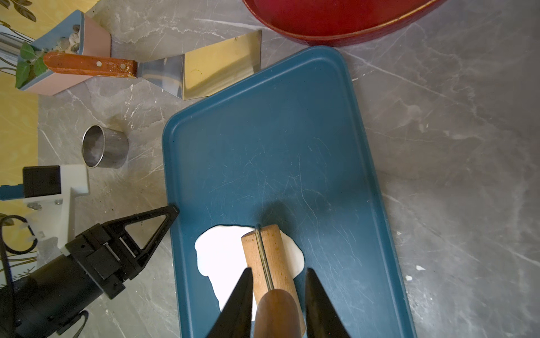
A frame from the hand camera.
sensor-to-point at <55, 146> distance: 436 millimetres
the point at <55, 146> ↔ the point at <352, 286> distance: 653 millimetres
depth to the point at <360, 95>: 195 millimetres
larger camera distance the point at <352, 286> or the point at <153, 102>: the point at <153, 102>
